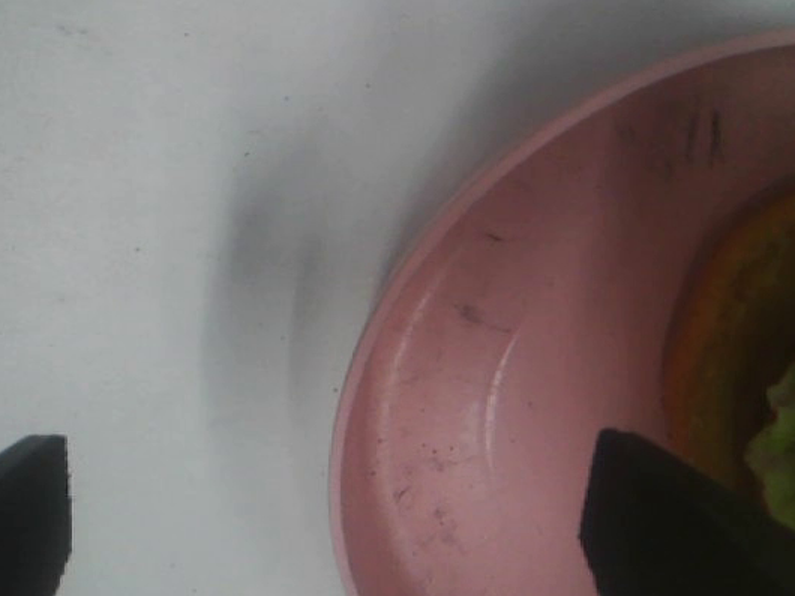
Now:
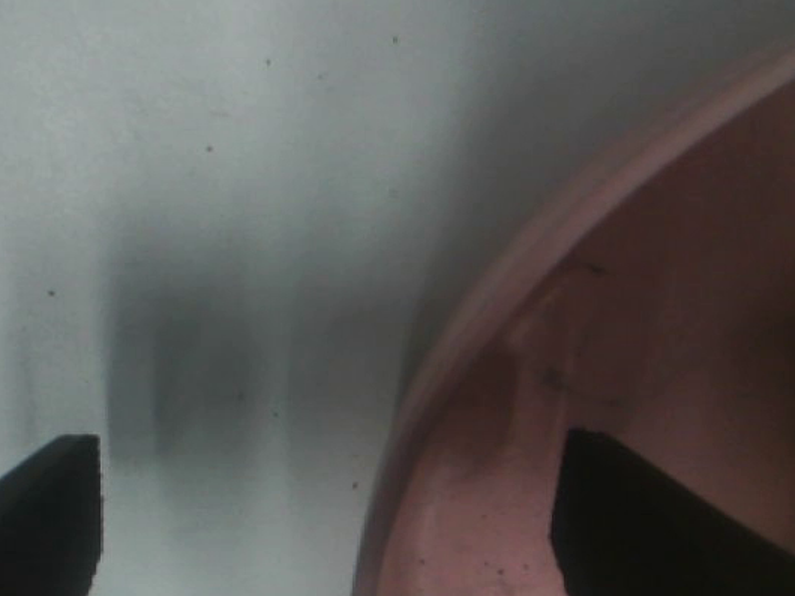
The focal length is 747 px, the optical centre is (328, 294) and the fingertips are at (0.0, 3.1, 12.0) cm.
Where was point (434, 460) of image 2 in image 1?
[387, 368]
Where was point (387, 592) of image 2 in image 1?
[354, 458]
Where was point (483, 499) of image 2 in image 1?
[422, 397]
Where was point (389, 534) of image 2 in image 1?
[355, 413]
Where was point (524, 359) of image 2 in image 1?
[447, 297]
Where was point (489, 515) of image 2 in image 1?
[426, 409]
